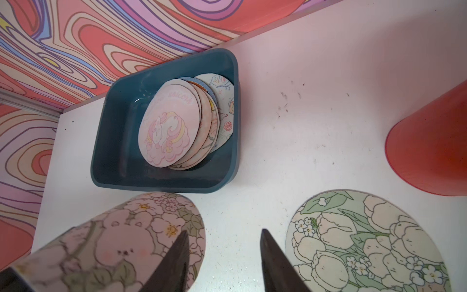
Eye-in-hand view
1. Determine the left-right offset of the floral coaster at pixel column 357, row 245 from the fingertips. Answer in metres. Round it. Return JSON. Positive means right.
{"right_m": 0.18}
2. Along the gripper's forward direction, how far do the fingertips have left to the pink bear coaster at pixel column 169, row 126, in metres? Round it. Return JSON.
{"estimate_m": 0.27}
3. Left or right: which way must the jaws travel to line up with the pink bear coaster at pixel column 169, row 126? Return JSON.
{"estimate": "left"}
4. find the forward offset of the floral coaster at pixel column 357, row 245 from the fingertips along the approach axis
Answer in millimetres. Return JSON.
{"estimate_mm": 86}
